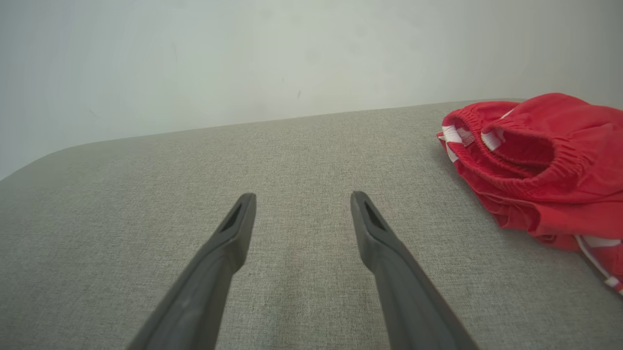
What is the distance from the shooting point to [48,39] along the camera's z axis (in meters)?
0.511

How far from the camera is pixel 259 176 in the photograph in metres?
0.237

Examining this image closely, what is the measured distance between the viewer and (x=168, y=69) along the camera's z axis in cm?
52.1

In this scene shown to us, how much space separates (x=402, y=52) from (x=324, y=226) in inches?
16.21

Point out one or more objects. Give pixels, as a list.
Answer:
- garment [540,165]

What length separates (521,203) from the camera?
0.460ft

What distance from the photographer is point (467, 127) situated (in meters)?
0.194

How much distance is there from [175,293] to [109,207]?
21.2cm

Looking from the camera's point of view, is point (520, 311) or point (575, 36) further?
point (575, 36)

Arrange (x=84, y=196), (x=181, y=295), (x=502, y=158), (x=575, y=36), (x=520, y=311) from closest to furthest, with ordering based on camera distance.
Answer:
(x=181, y=295)
(x=520, y=311)
(x=502, y=158)
(x=84, y=196)
(x=575, y=36)

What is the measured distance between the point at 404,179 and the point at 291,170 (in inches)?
4.31

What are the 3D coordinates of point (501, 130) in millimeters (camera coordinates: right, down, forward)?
(135, -31, 167)

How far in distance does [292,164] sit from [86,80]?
2.115 ft

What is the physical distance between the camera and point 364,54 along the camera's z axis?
460mm

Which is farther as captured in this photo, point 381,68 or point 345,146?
point 381,68

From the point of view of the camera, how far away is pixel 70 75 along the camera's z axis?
0.558m

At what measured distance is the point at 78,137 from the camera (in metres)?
0.658

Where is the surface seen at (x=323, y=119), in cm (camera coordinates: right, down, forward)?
(1.9, -8.1, 35.4)
